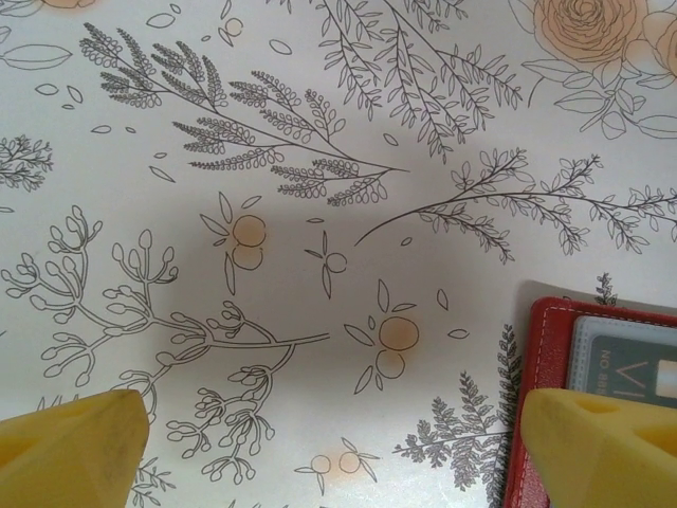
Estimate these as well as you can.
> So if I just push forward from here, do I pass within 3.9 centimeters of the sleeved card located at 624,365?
no
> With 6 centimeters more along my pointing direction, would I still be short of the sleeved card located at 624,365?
no
